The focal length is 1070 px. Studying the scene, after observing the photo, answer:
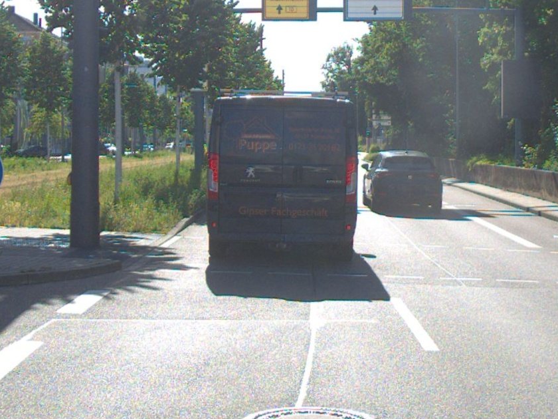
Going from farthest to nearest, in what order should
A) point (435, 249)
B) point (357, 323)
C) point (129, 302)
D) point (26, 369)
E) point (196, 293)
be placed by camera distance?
point (435, 249), point (196, 293), point (129, 302), point (357, 323), point (26, 369)

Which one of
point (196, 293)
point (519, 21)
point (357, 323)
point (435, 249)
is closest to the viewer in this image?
point (357, 323)

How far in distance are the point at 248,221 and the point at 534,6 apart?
2306cm

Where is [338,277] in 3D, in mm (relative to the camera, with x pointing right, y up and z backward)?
(718, -772, -12947)

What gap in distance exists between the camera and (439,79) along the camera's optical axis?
6177cm

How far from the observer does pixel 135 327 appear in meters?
9.23

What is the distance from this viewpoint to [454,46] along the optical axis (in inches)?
2104

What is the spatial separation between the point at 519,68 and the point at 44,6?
63.7ft

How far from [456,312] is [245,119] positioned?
4.55 m

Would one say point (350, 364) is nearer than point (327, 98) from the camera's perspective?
Yes

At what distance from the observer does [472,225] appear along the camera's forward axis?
2231 centimetres

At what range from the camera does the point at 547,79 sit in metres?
36.8

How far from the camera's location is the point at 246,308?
10362 millimetres

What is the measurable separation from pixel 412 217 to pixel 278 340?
15727 millimetres

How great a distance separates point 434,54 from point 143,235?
128ft

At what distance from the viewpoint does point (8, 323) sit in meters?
9.28

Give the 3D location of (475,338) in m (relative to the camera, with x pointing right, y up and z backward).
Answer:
(1.61, -1.01, -8.86)

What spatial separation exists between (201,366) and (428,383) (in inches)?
62.6

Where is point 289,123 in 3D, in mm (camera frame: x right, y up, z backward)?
(140, 1057, -13808)

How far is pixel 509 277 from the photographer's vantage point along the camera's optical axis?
13365mm

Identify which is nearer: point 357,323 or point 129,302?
point 357,323

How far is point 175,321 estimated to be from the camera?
31.1 ft

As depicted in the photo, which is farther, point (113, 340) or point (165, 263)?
point (165, 263)
